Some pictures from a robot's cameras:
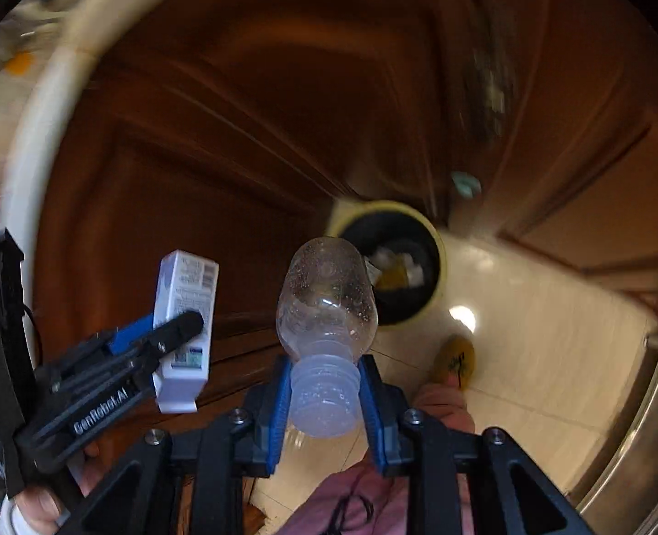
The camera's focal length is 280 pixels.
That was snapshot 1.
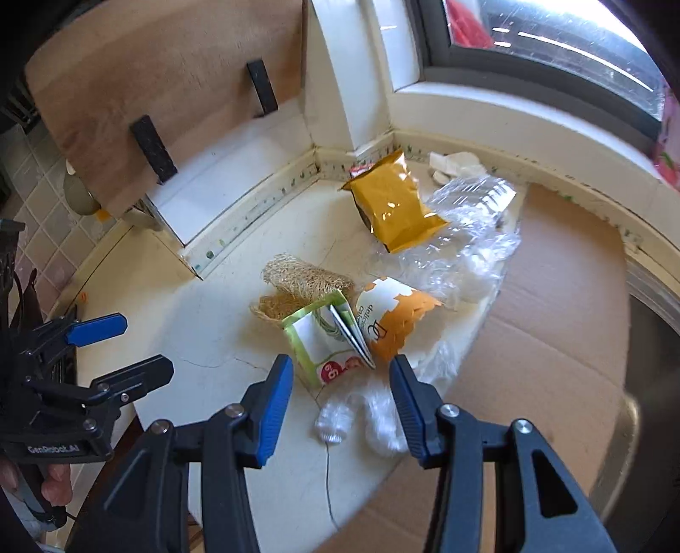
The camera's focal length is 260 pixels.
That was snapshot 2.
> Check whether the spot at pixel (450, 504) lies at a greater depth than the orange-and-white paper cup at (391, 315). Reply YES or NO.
NO
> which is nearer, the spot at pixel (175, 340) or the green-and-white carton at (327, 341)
the green-and-white carton at (327, 341)
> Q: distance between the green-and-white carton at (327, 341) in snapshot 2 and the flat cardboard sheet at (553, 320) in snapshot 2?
19.8 centimeters
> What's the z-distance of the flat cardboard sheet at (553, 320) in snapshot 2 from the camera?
17.1 centimeters
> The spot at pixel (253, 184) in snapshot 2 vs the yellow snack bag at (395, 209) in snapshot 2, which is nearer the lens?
the yellow snack bag at (395, 209) in snapshot 2
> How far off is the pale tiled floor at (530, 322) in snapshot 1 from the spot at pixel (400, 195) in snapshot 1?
46.5 centimeters
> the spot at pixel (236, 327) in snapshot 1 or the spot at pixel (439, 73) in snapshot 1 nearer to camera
the spot at pixel (439, 73) in snapshot 1
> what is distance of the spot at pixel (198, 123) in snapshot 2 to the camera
21.2 centimeters
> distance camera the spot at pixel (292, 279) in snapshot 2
22.1 centimeters
